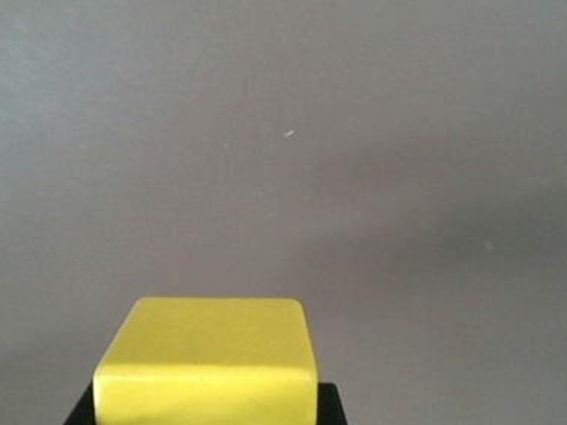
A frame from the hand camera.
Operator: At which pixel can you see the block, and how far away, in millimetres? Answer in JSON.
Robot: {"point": [205, 419], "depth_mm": 123}
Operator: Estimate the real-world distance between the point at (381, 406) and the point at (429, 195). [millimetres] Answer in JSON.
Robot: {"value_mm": 152}
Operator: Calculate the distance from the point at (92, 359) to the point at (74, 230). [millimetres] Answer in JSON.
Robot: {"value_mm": 92}
